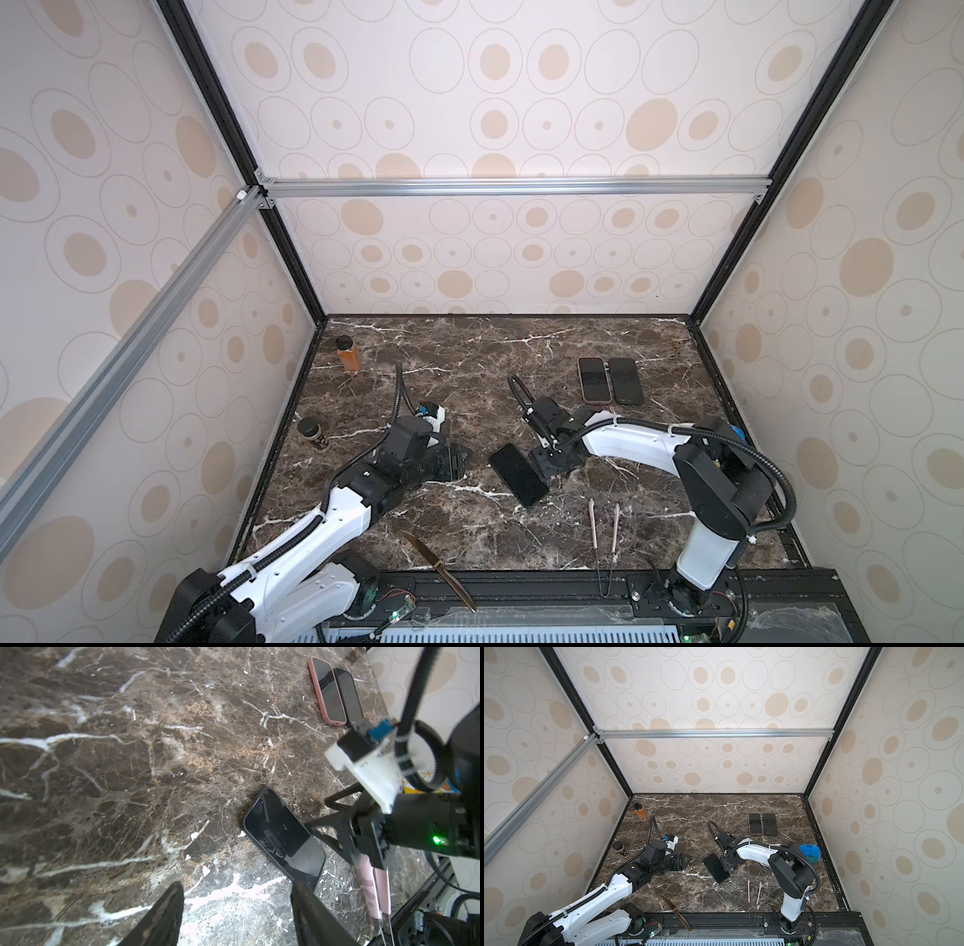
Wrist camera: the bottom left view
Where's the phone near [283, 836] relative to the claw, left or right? right
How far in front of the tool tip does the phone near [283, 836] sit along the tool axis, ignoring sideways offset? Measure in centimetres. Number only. 13.0
